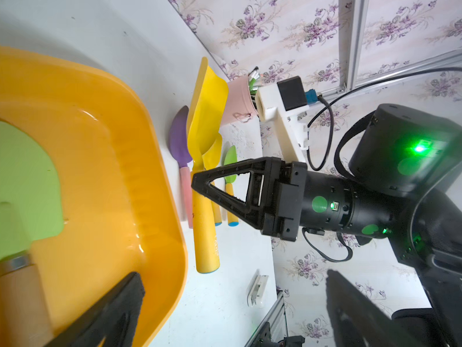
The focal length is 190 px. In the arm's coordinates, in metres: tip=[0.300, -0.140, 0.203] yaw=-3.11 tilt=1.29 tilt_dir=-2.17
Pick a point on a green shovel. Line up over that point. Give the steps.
Green shovel: pixel (9, 180)
Where the gripper would land: (44, 273)
Error right in the image ~ -0.047 m
Error up in the image ~ 0.066 m
Image right, in the arm's axes = (cos(yaw), sin(yaw)) = (cos(-3.11), sin(-3.11)) = (-1.000, -0.032)
Image up, in the arm's axes = (-sin(yaw), cos(yaw)) = (0.032, -1.000)
Move = error right * image right + error up * image up = -0.047 * (-1.000, -0.032) + 0.066 * (0.032, -1.000) = (0.049, -0.064) m
Goal = tip + move = (0.300, -0.140) + (0.049, -0.064) = (0.349, -0.204) m
Distance to move = sqrt(0.049**2 + (-0.064)**2) = 0.081 m
Already lined up (within 0.02 m)? 0.081 >= 0.02, so no
